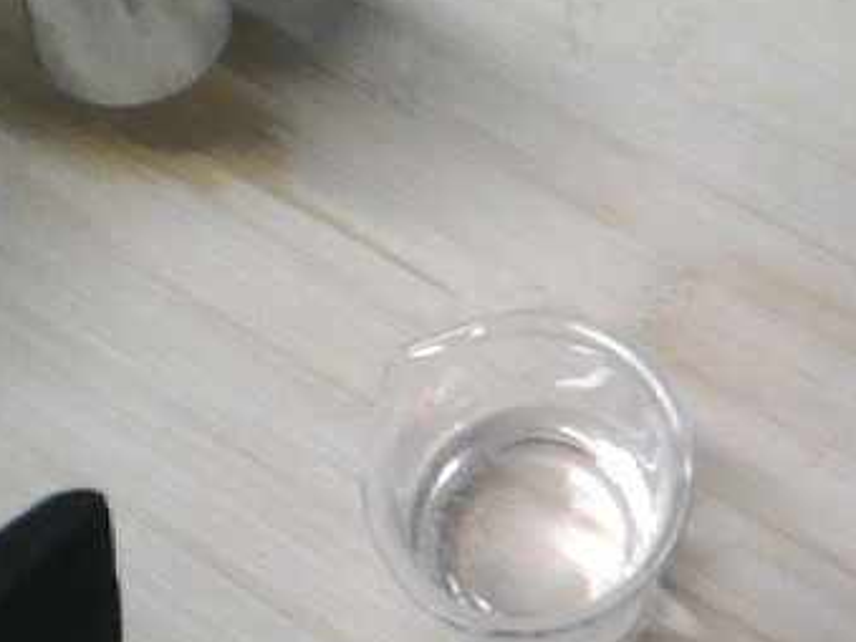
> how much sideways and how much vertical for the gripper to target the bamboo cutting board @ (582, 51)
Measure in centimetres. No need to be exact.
Move 0 cm left and 1 cm up to align with the bamboo cutting board.
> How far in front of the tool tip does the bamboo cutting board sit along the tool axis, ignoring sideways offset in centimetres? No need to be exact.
Roughly 19 cm.
